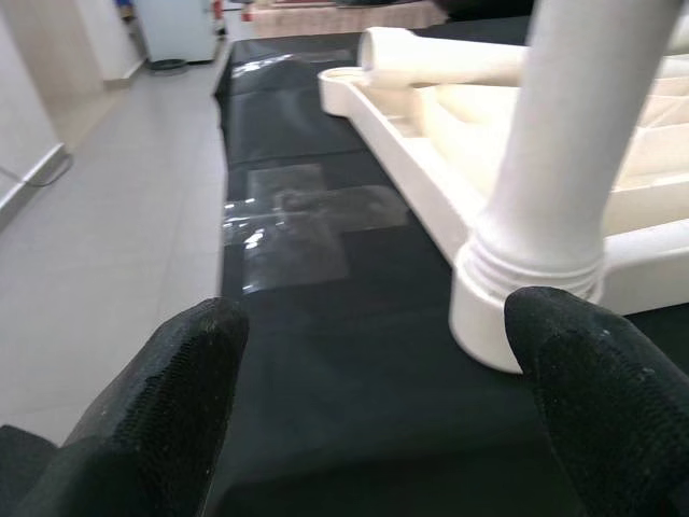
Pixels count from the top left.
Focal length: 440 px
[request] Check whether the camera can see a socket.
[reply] yes
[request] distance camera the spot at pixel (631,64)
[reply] Along the camera's viewing axis, the spot at pixel (631,64) is 13.0 centimetres out.
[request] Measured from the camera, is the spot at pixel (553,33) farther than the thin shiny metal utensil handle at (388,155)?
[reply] No thin shiny metal utensil handle in view, so I can't say.
